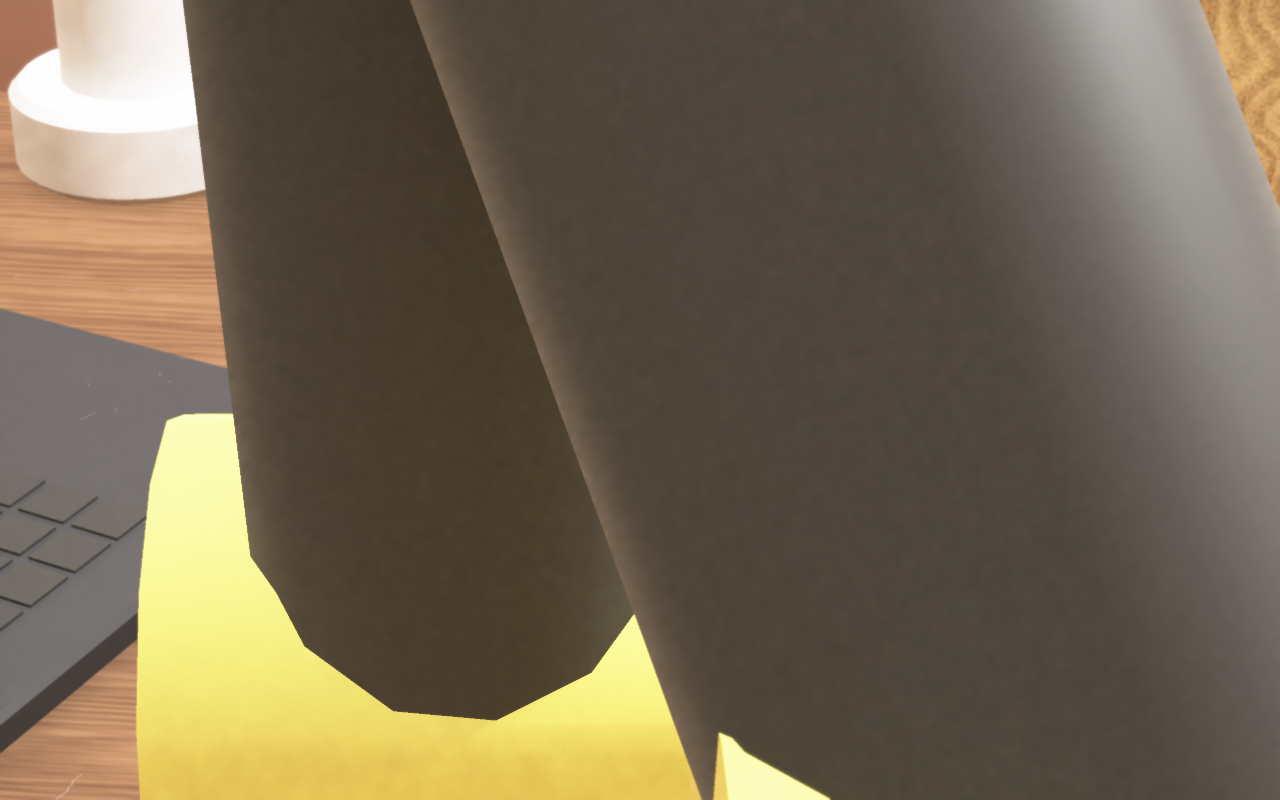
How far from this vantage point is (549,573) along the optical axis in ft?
1.251

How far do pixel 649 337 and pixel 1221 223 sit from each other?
0.055 meters

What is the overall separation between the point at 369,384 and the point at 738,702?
0.441 ft

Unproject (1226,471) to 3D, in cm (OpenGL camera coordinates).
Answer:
(5.4, -0.7, -21.8)

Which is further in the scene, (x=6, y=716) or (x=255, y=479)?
(x=6, y=716)

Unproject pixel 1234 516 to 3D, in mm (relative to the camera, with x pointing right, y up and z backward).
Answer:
(54, -11, -217)

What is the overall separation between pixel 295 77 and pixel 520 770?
137mm

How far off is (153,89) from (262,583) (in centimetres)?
52.9

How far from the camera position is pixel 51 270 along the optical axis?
0.849 meters

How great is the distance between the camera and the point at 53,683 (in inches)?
24.21

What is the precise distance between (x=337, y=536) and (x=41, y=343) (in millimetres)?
425

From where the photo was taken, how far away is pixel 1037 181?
8.52 inches

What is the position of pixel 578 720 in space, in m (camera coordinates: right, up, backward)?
(-0.010, -0.054, -0.400)

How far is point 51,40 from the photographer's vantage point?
47.90 inches

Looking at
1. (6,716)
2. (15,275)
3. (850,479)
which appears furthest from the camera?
(15,275)

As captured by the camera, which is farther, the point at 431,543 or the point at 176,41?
the point at 176,41

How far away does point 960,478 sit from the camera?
214mm

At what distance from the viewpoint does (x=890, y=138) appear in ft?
0.706

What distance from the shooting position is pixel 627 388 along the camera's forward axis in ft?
0.755

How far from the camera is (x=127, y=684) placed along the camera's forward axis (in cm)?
63.1

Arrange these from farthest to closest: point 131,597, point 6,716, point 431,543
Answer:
point 131,597 > point 6,716 > point 431,543

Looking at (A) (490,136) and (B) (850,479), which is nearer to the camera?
(B) (850,479)

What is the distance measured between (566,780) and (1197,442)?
0.206 meters
